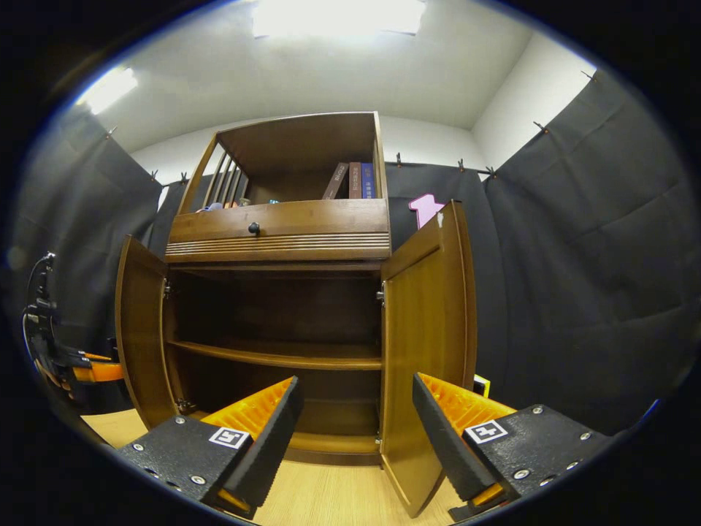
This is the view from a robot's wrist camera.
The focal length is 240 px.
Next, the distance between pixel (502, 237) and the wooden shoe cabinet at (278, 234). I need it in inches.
44.0 in
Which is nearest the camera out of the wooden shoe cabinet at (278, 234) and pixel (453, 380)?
pixel (453, 380)
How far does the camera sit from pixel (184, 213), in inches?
20.6 in
